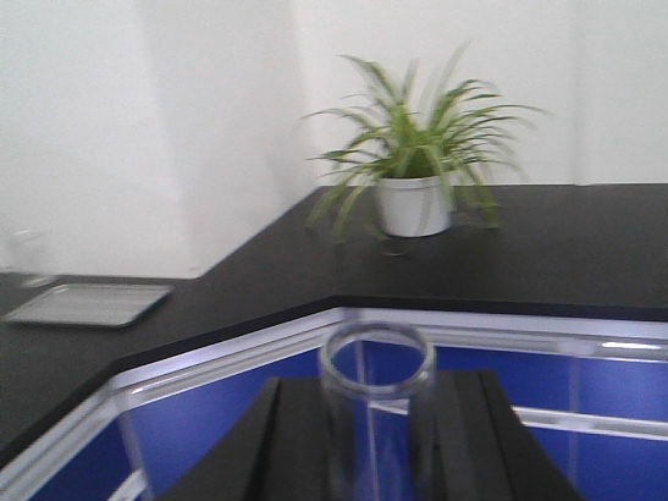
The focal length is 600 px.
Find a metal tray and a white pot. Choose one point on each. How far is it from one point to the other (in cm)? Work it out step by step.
Metal tray: pixel (77, 304), depth ≈ 104.4 cm
White pot: pixel (413, 207), depth ≈ 121.0 cm
Offset in the image plane ≈ 61.6 cm
Depth offset = 121.0 - 104.4 = 16.6 cm
Distance = √(offset in the image plane² + depth offset²) = √(61.6² + 16.6²) = 63.8 cm
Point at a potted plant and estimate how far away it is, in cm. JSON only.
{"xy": [410, 152], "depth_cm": 115.3}
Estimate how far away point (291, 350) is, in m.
1.017
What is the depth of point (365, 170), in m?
1.212
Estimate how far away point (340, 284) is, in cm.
105.1
